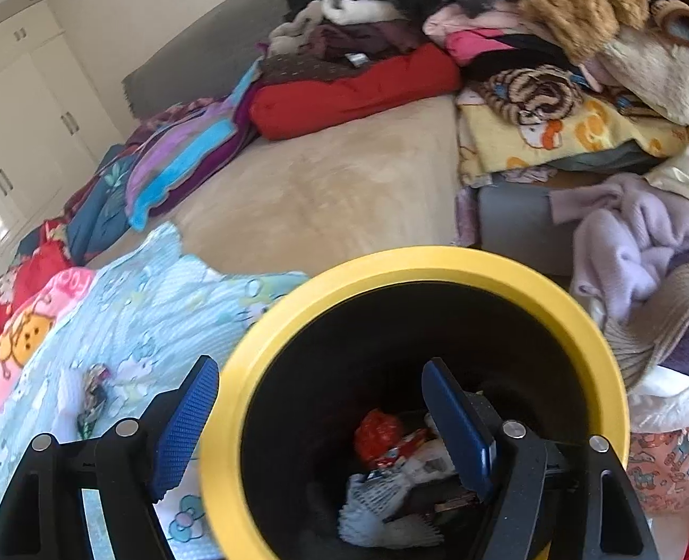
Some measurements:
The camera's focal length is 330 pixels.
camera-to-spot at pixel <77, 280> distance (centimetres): 55.4
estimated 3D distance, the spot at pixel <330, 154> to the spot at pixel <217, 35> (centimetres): 131.5
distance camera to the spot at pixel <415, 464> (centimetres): 31.8
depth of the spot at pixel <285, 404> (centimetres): 25.2
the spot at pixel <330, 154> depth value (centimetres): 56.7
